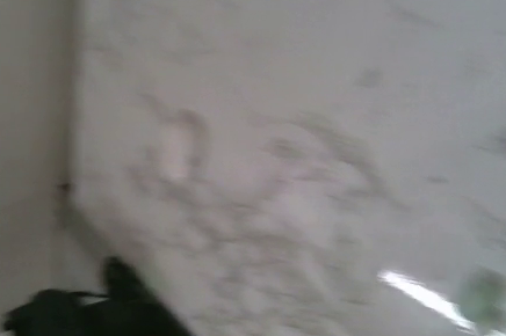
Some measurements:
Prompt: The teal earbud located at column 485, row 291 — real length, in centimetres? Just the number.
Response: 3.4

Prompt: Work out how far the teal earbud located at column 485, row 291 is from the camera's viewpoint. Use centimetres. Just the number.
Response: 22.9

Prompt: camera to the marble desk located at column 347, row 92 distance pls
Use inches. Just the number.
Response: 11.2

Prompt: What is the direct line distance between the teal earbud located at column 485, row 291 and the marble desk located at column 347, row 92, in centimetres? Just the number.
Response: 13.6

